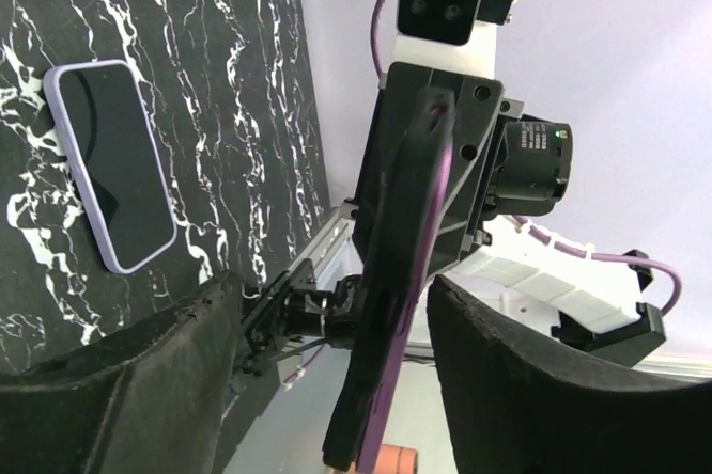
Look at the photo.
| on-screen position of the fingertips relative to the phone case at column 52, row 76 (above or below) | Below. |
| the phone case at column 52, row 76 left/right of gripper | Left. |
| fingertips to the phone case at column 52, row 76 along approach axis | 6.8 in. |
